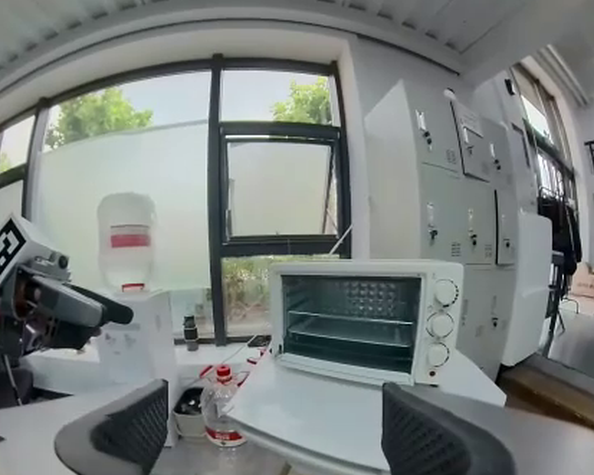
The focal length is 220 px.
Q1. Please report the distance between the lens and the spot at pixel (416, 362).
A1. The camera sees the spot at pixel (416, 362) at a depth of 0.39m.

Q2. how far is the spot at pixel (425, 170) from the spot at pixel (269, 239) in real life
A2. The distance of the spot at pixel (269, 239) from the spot at pixel (425, 170) is about 1.00m.

Q3. farther from camera: the spot at pixel (361, 193) or the spot at pixel (425, 170)?
A3. Between the spot at pixel (361, 193) and the spot at pixel (425, 170), the object deeper in the scene is the spot at pixel (361, 193).

Q4. Check which of the spot at pixel (374, 408) and the spot at pixel (269, 239) is farther from the camera.
A4. Checking the spot at pixel (374, 408) against the spot at pixel (269, 239), the farther from the camera turns out to be the spot at pixel (269, 239).

Q5. Looking at this photo, what's the depth of the spot at pixel (240, 321)?
A5. Measured from the camera, the spot at pixel (240, 321) is 1.50m away.

